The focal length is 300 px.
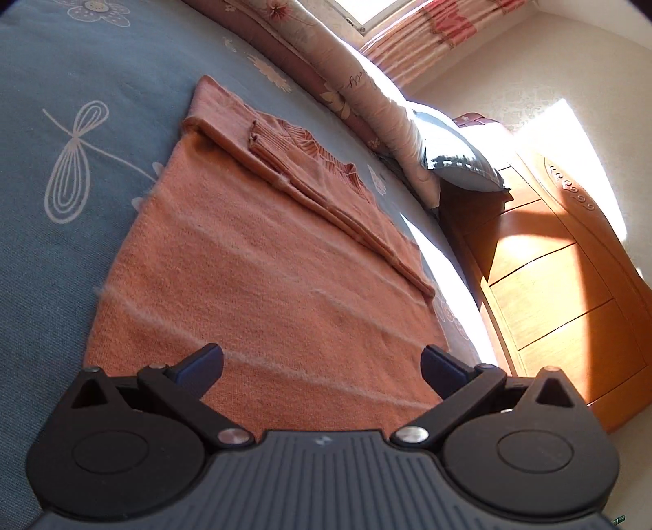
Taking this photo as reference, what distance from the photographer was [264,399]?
0.180 m

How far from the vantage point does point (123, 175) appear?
0.598 feet

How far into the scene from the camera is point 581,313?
2.231 ft

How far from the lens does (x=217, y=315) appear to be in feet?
0.622

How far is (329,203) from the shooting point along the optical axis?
38.8 cm

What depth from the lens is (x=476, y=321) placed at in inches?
31.66

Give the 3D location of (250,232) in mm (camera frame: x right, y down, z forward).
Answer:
(-63, -38, 260)

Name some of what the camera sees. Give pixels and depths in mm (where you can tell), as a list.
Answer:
- orange sweater (261,281): 237 mm
- blue bedspread (49,122)

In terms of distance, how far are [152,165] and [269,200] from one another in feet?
0.426

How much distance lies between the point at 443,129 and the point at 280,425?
4.171 ft

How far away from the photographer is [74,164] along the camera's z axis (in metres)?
0.149

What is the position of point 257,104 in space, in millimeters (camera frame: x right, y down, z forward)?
(-111, -292, 452)

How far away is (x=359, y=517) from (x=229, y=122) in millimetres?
382

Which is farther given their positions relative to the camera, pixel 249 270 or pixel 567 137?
pixel 567 137

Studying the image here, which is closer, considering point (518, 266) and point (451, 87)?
point (518, 266)

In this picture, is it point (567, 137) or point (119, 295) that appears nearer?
point (119, 295)

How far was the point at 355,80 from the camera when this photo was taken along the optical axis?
0.790 meters

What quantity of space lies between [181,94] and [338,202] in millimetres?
259
